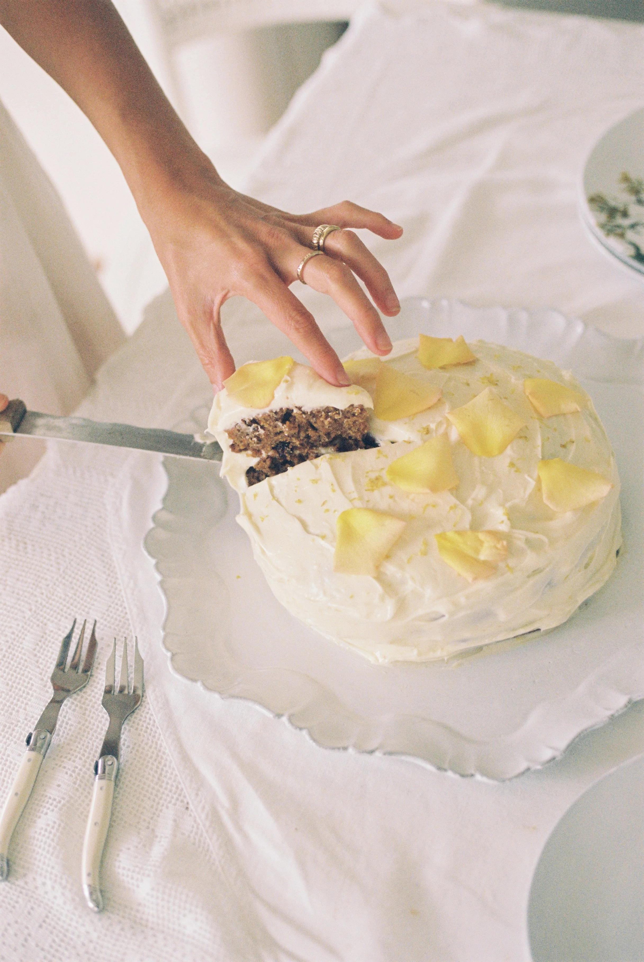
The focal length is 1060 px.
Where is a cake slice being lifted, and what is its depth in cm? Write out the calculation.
Pixel: (285, 418)
Endpoints: (210, 430), (372, 407)
Apparent size = √((372 − 210)² + (430 − 407)²) = 164 px
Actual size ≈ 9.4 cm
Distance from the camera = focal length × actual size ÷ apparent size = 1060 × 9.4 ÷ 164 = 60.8 cm
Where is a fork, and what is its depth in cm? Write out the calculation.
Pixel: (109, 767)
Endpoints: (90, 907), (126, 640)
Apparent size = √((126 − 90)² + (907 − 640)²) = 269 px
Actual size ≈ 14.3 cm
Distance from the camera = focal length × actual size ÷ apparent size = 1060 × 14.3 ÷ 269 = 56.3 cm
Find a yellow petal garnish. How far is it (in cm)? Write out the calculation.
Pixel: (486, 424)
Endpoints: (451, 411), (516, 435)
Apparent size = √((516 − 451)² + (435 − 411)²) = 69 px
Actual size ≈ 3.7 cm
Distance from the camera = focal length × actual size ÷ apparent size = 1060 × 3.7 ÷ 69 = 56.8 cm
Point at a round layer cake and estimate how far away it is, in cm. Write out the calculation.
Pixel: (423, 493)
Endpoints: (223, 465), (619, 525)
Apparent size = √((619 − 223)² + (525 − 465)²) = 401 px
Actual size ≈ 21.6 cm
Distance from the camera = focal length × actual size ÷ apparent size = 1060 × 21.6 ÷ 401 = 57.1 cm
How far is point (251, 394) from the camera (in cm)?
60.5
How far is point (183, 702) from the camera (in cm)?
59.3
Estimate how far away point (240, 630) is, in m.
0.618
